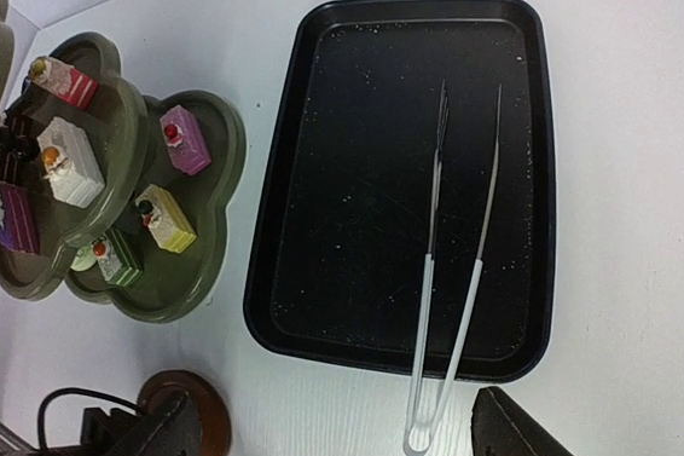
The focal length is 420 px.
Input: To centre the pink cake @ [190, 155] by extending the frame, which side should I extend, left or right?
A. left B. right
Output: A. left
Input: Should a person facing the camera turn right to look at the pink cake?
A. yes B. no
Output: A. yes
